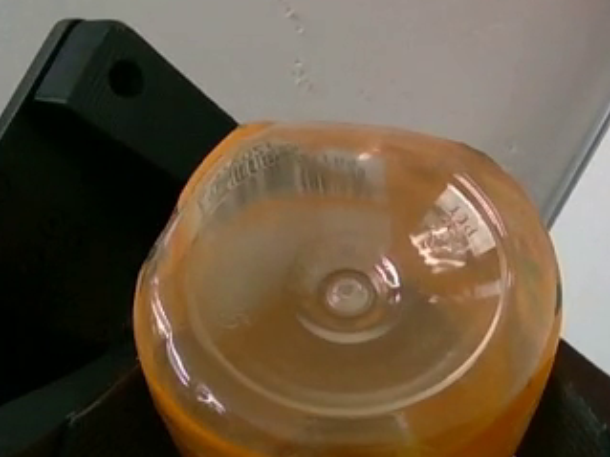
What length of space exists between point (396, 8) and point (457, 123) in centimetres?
12.1

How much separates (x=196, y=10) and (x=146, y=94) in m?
0.46

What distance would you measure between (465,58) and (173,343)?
587 mm

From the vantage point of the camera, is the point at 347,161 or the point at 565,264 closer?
the point at 347,161

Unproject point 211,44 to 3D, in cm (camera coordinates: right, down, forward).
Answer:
(-7.3, -14.5, 60.8)

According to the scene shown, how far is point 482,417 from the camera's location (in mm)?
97

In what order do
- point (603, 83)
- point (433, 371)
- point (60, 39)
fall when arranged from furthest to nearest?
1. point (603, 83)
2. point (60, 39)
3. point (433, 371)

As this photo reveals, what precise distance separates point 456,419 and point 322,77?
55.9 cm

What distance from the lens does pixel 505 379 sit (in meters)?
0.10

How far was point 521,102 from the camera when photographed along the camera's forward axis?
674mm

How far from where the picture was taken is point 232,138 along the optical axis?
0.403 ft

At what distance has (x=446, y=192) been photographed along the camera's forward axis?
0.370ft

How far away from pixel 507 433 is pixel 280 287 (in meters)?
0.04

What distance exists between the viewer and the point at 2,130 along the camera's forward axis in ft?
0.51

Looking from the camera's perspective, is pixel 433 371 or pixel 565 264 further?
pixel 565 264

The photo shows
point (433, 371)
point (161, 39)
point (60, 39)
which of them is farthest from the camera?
point (161, 39)

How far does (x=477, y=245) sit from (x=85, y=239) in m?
0.10

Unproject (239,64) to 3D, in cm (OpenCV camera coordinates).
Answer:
(-5.1, -13.3, 61.9)

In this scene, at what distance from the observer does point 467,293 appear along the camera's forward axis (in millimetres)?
105

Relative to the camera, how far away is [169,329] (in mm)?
107

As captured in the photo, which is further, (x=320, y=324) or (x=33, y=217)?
(x=33, y=217)

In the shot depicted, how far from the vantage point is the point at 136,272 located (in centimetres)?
17.9

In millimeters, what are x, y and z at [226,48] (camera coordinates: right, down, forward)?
(-61, -144, 612)
